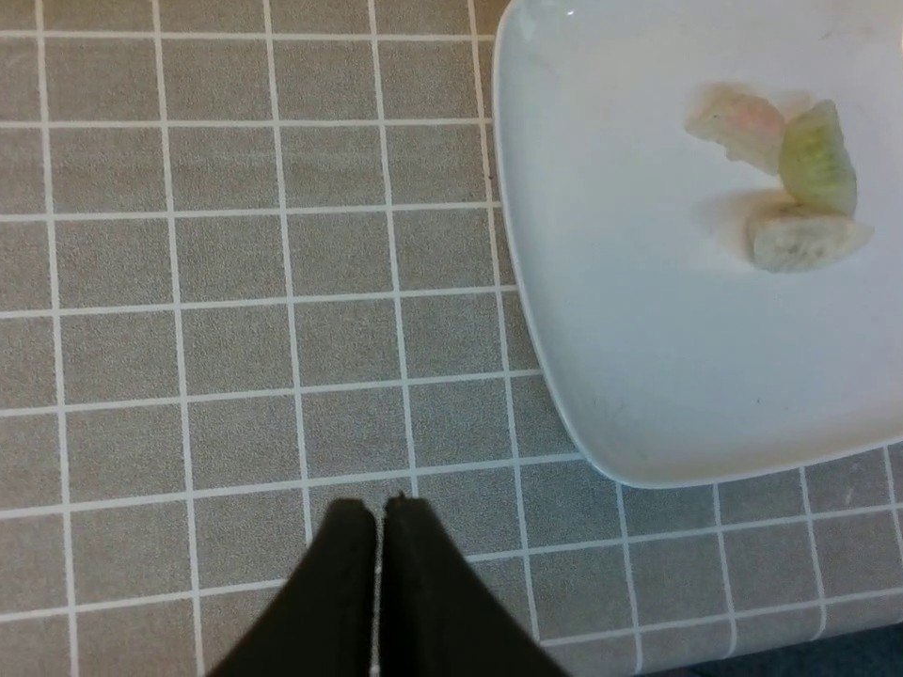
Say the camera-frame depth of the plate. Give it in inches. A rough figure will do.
16

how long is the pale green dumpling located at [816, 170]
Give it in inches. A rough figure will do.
2

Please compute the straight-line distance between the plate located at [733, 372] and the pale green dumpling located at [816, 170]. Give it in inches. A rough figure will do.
4

